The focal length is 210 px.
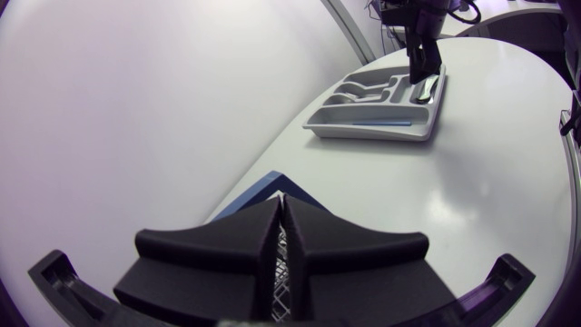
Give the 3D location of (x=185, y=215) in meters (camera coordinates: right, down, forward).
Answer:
(-0.333, 0.234, 0.632)

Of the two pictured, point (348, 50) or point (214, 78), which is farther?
point (348, 50)

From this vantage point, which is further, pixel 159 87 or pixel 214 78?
pixel 214 78

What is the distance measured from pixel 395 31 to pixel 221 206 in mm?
1311

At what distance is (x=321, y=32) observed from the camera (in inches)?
37.87

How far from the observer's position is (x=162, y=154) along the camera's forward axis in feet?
1.947

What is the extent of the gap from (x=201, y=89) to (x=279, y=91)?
0.319 m

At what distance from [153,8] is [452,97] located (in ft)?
3.158

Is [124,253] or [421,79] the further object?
[124,253]

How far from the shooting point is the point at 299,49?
886 mm

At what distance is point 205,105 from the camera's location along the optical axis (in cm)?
67.1

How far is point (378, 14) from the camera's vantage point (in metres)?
1.058

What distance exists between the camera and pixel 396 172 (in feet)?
1.068

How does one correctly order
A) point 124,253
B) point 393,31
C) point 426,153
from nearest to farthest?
point 426,153, point 124,253, point 393,31

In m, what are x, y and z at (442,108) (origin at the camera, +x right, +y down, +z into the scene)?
(0.346, -0.085, 0.339)

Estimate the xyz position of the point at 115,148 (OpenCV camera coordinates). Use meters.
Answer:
(-0.529, 0.001, 0.499)

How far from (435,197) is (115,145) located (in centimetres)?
80.4

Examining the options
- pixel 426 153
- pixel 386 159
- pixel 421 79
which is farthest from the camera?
pixel 386 159

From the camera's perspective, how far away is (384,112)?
430 mm

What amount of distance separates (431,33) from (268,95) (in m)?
0.661

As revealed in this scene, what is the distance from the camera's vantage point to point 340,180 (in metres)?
0.410

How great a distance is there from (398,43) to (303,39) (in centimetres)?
72.5

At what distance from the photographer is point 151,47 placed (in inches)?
21.34
